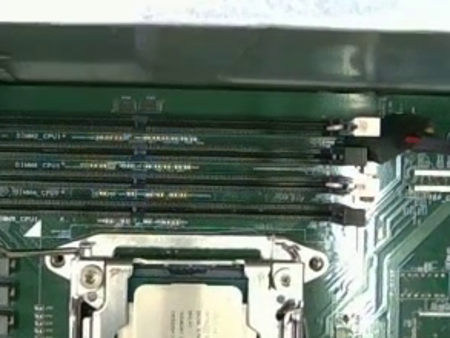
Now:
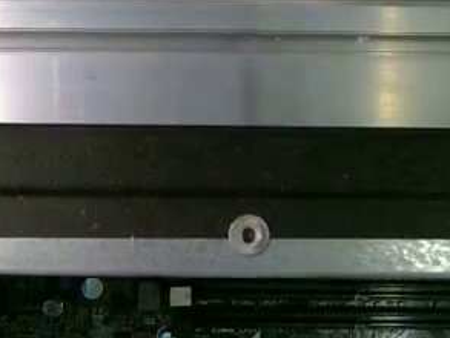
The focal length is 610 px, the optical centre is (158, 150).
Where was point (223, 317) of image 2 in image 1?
[4, 205]
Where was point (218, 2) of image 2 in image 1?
out of view
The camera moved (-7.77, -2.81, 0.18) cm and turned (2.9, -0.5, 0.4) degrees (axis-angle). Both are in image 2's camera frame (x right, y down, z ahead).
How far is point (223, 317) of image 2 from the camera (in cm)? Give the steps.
Match in image 1: (4, 205)
Lens distortion: small
With the camera's turn undone = (4, 205) rotated by (-2.9, 0.5, -0.4) degrees = (9, 237)
Parallax in x = 9 - 223 = -214 px
Pixels from centre = 9 - 158 = -149 px
Depth = (focal length * move right - pixels from centre * move ahead) / parallax = (610 * (-7.77) - (-149) * 0.18) / (-214) = (-4739.7 - (-26.82)) / (-214) = -4712.88 / (-214) = 22.0 cm
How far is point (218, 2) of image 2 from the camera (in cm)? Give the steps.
Match in image 1: out of view, so can't triangulate
Estimated depth ≈ 25.8 cm
